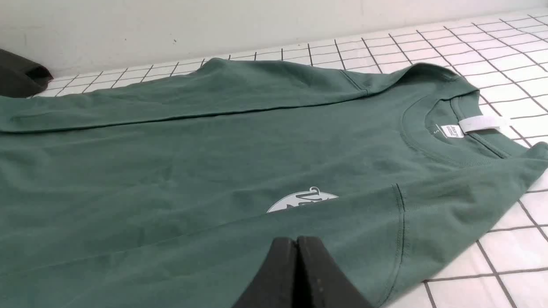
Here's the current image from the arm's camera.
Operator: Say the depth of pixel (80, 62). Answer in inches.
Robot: 29.5 in.
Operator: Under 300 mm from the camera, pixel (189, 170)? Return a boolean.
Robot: False
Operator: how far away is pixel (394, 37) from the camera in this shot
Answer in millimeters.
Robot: About 686 mm from the camera.
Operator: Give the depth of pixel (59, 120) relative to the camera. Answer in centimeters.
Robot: Depth: 52.1 cm.
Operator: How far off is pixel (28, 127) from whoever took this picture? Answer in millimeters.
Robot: About 516 mm.
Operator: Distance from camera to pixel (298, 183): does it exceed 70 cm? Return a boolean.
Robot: False
